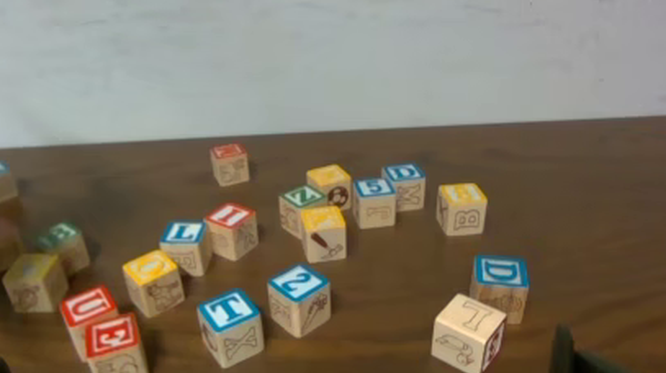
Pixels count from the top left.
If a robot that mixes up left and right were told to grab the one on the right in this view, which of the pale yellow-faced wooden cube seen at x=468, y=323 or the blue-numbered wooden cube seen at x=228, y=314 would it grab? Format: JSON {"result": "the blue-numbered wooden cube"}
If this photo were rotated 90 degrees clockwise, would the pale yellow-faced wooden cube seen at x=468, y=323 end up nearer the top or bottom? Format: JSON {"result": "bottom"}
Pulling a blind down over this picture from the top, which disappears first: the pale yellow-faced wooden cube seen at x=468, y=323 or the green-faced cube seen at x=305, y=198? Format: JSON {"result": "the green-faced cube"}
